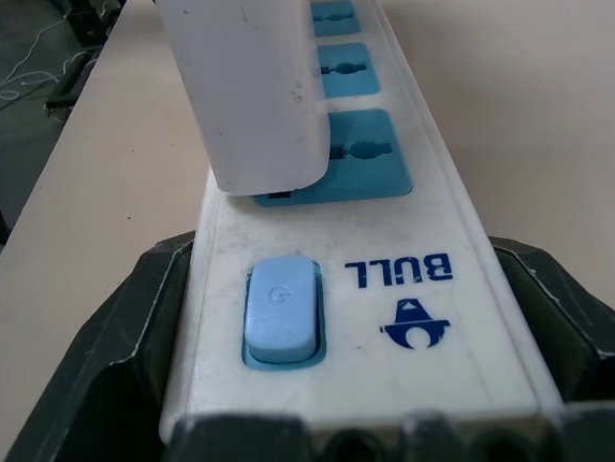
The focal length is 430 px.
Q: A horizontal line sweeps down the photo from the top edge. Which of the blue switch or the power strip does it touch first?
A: The power strip.
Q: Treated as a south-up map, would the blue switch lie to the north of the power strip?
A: Yes.
